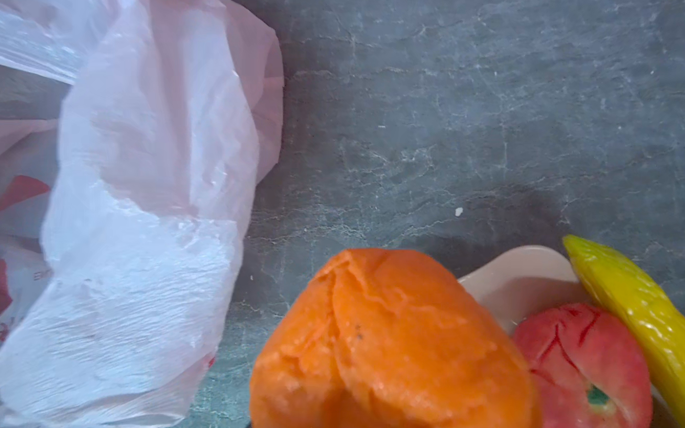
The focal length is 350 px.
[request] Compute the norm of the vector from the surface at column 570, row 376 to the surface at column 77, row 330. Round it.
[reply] 22cm
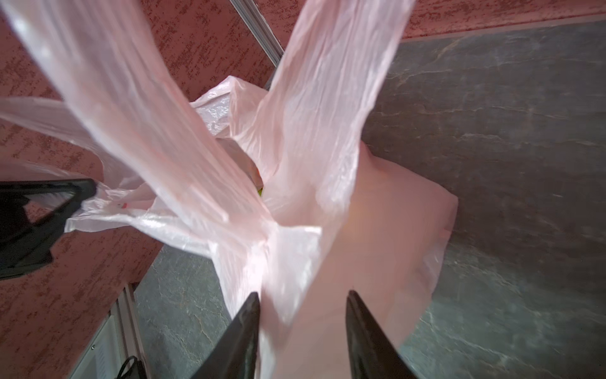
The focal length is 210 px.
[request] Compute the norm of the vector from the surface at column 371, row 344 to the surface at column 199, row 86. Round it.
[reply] 62cm
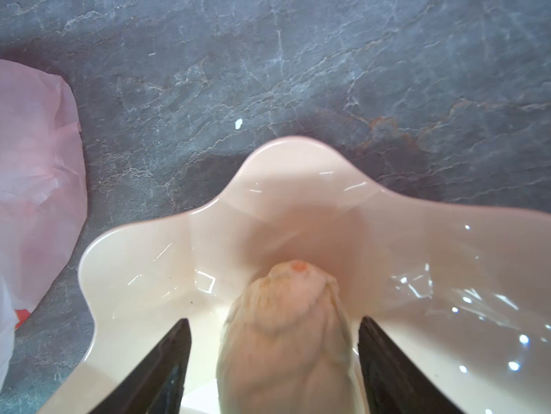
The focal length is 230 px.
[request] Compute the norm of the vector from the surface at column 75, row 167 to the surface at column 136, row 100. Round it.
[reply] 7cm
